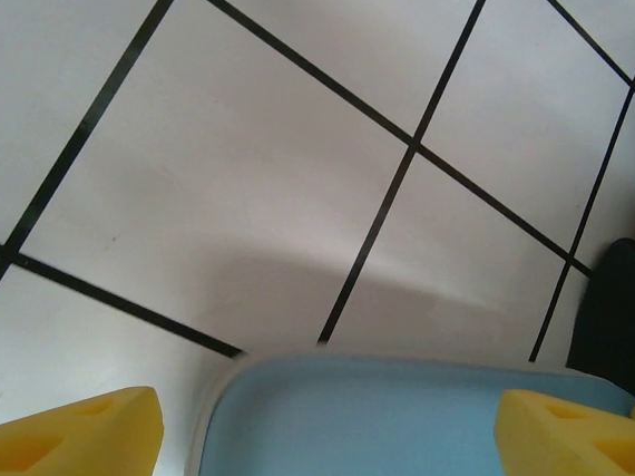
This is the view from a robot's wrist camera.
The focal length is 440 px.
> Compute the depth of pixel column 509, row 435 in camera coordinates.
3.4 in from the camera.
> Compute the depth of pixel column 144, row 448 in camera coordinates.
3.4 in from the camera.
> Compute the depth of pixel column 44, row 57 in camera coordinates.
5.0 in from the camera.
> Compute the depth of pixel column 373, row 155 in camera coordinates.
6.6 in from the camera.
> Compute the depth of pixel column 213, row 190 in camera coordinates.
5.7 in from the camera.
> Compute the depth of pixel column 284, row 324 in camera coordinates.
6.0 in from the camera.
